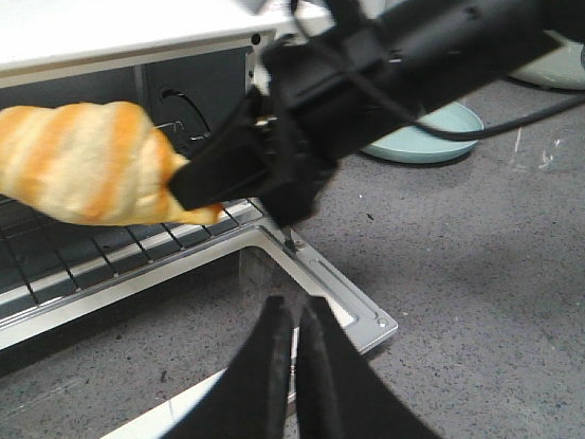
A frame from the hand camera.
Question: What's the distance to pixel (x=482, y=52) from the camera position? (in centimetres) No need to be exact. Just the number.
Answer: 22

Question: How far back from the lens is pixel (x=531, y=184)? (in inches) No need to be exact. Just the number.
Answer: 23

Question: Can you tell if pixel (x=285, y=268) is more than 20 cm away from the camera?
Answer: Yes

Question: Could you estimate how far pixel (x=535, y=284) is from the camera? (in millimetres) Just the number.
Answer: 453

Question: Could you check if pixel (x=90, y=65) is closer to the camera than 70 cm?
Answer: Yes

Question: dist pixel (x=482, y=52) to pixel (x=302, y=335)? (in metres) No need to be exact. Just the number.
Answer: 0.17

